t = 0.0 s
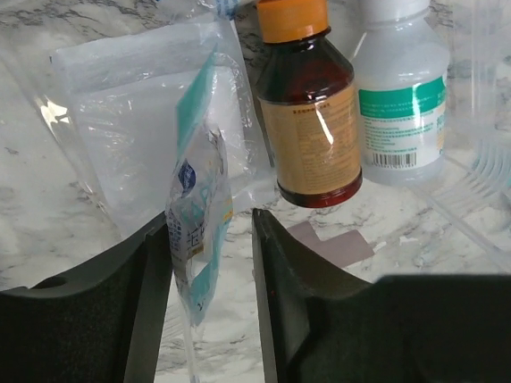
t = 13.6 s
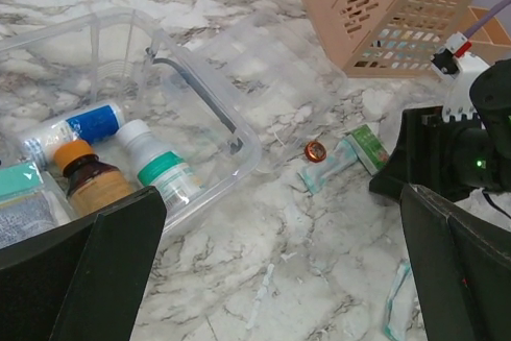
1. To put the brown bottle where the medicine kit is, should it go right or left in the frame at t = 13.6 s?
right
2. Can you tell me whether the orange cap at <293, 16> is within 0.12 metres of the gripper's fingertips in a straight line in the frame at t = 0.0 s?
Yes
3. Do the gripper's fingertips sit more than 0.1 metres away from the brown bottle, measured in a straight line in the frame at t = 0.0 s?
No
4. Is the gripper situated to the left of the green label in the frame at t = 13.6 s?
No
